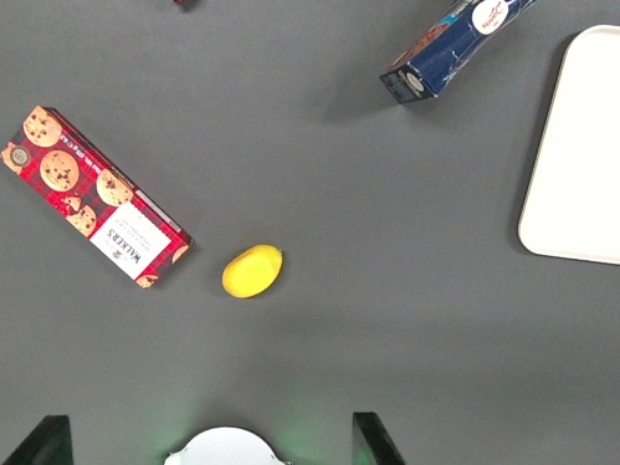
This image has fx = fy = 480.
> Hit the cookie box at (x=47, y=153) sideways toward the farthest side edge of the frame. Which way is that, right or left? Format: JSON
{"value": "right"}
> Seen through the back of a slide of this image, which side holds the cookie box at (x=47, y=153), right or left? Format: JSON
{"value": "right"}
